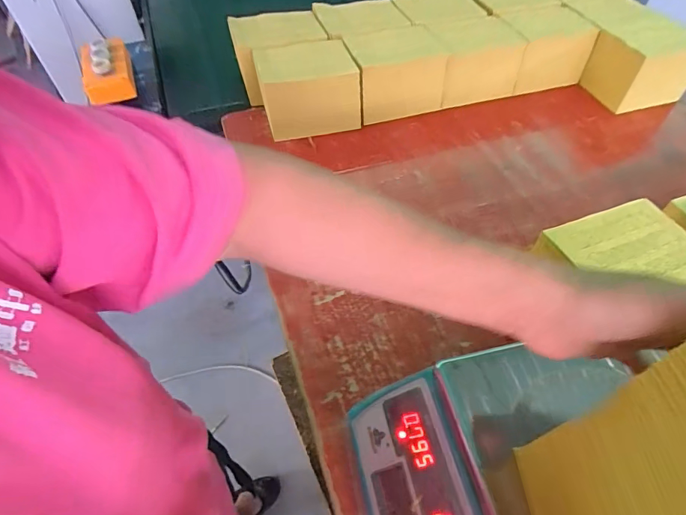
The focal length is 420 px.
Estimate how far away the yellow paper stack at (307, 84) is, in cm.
72.7
